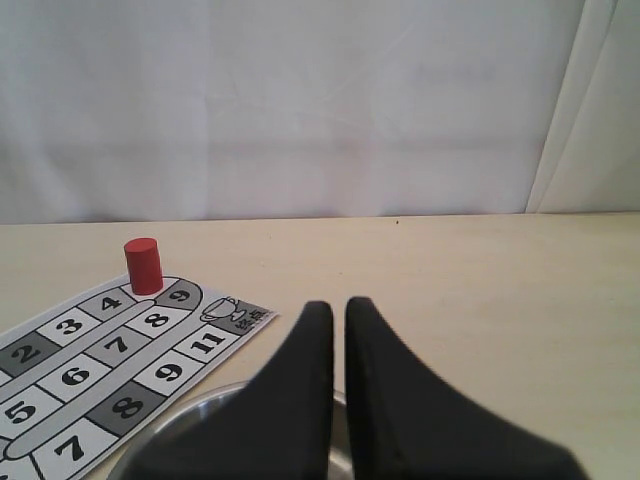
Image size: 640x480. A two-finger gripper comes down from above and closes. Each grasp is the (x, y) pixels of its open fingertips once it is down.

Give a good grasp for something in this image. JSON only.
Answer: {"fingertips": [[118, 274], [170, 264]]}

